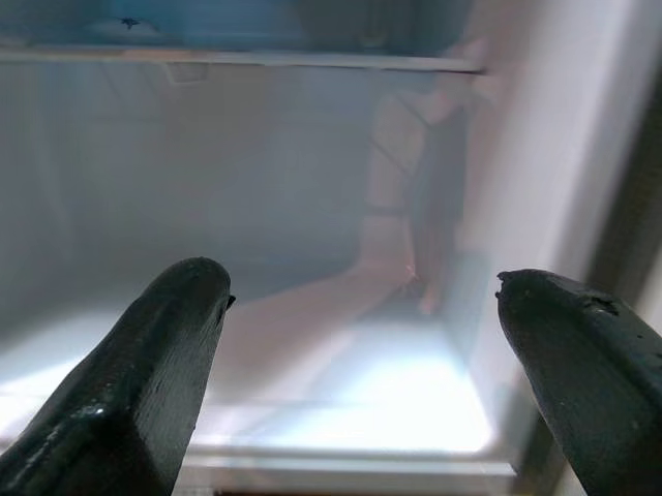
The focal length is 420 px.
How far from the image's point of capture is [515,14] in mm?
205

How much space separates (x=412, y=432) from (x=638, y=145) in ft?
0.54

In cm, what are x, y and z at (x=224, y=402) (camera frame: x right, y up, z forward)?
(-6.1, -9.1, 23.8)

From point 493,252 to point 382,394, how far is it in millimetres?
103

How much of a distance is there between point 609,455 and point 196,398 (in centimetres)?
7.3

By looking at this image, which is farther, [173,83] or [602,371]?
[173,83]

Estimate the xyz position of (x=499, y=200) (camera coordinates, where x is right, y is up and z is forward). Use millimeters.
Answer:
(87, 22, 217)

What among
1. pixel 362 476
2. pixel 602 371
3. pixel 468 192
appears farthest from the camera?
pixel 468 192

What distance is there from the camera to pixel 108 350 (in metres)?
0.06

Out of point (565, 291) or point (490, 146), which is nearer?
point (565, 291)

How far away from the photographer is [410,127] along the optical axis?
1.110 feet

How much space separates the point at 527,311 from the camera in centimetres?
8.9

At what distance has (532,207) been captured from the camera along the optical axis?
18.1 centimetres

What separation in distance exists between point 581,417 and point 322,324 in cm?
23.9

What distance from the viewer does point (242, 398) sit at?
0.24 metres

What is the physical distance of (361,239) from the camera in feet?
1.26

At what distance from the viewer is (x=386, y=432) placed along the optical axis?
0.22m

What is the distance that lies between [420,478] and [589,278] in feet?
0.42

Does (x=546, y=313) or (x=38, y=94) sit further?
(x=38, y=94)

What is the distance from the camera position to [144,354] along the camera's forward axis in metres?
0.06

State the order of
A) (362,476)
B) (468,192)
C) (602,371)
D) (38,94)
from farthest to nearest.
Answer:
1. (38,94)
2. (468,192)
3. (362,476)
4. (602,371)

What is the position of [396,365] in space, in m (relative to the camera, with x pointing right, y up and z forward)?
(0.041, -0.077, 0.264)

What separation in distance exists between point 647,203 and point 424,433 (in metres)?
0.15
